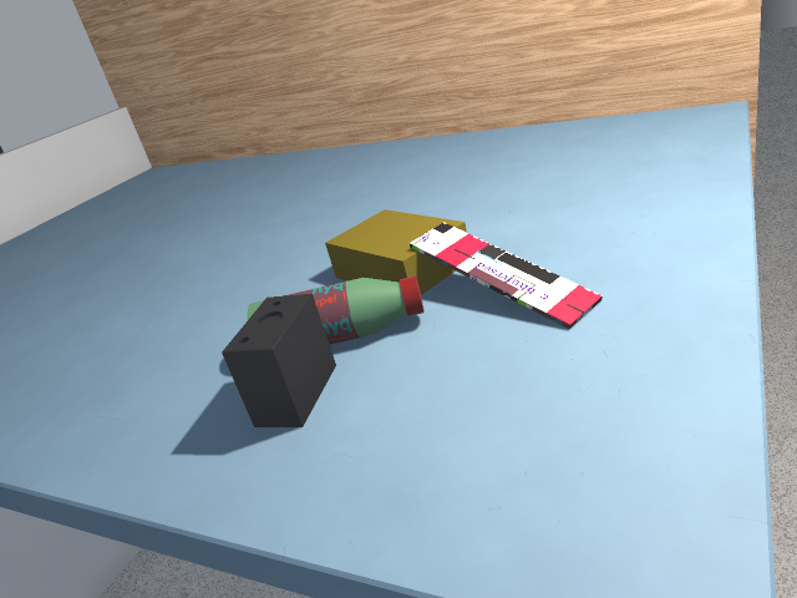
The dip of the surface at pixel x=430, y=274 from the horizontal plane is 90°.
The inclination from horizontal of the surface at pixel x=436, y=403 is 0°.
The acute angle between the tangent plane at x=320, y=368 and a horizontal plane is 90°.
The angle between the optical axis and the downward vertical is 62°.
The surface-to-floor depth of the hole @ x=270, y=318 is 0.3 centimeters.
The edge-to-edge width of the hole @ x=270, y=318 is 1.9 centimeters.
